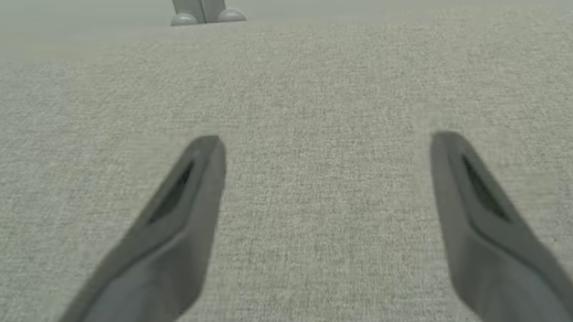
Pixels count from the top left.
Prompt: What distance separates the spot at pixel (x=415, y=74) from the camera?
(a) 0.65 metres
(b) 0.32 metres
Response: b

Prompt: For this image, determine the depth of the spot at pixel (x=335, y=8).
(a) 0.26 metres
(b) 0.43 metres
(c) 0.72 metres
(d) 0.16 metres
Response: c

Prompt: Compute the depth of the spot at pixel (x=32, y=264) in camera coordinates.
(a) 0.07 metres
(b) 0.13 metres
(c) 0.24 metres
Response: c

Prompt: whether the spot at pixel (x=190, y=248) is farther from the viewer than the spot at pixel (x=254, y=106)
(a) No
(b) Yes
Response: a

